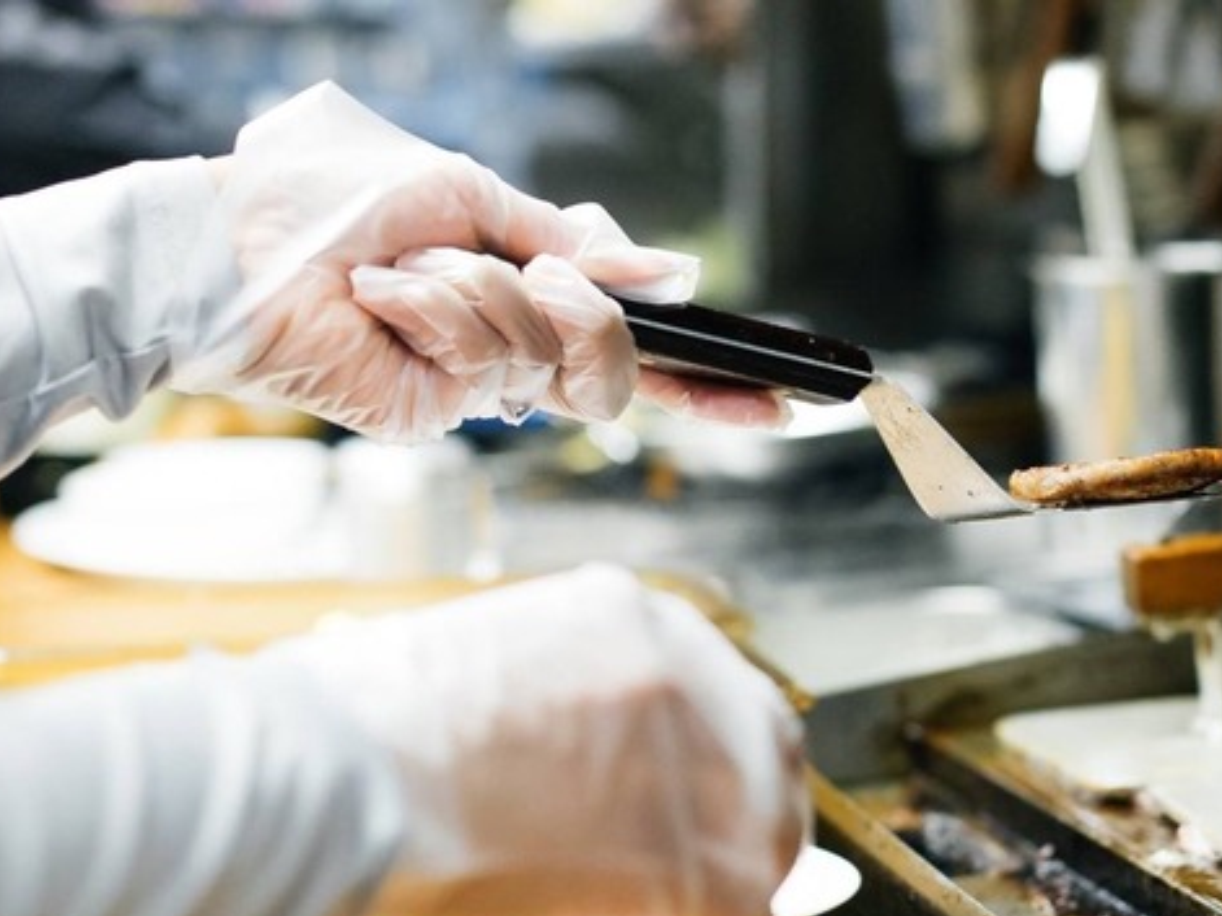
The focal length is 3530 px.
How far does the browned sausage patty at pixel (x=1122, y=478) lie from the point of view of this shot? Roughly 106.4 centimetres
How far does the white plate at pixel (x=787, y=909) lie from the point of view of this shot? Roughly 107.4 centimetres
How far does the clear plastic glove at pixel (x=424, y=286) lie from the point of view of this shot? Roughly 108.9 centimetres
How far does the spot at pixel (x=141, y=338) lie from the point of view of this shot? Roughly 115.9 centimetres
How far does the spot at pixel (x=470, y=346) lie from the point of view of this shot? Roughly 109.5 centimetres
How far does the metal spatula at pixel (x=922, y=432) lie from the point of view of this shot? Roughly 108.0 centimetres
